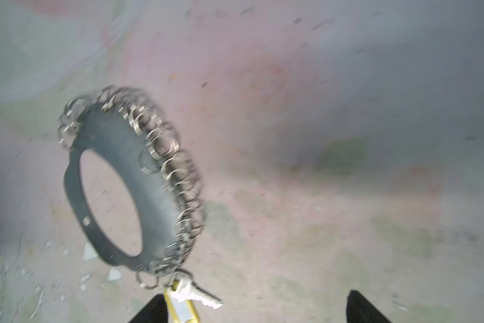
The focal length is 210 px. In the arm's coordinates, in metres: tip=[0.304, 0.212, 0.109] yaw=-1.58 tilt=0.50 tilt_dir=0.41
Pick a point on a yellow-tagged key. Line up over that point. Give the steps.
Yellow-tagged key: at (186, 319)
Spot straight below the gripper: (276, 240)
Offset right in the picture ≈ -0.086 m
Offset up in the picture ≈ -0.077 m
Picture right, in the arm's axes = (cos(yaw), sin(yaw)) = (cos(-1.58), sin(-1.58)) = (-0.009, -1.000)
Picture up, in the arm's axes = (-sin(yaw), cos(yaw)) = (1.000, -0.009)
Move = offset right × picture right + offset up × picture up = -0.086 × (-0.009, -1.000) + (-0.077) × (1.000, -0.009) = (-0.076, 0.087) m
Goal = tip + move = (0.304, 0.212) + (-0.076, 0.087) = (0.228, 0.299) m
Distance to move = √((-0.076)² + 0.087²) = 0.116 m
Lined up already (within 0.02 m)? 0.116 ≥ 0.02, so no
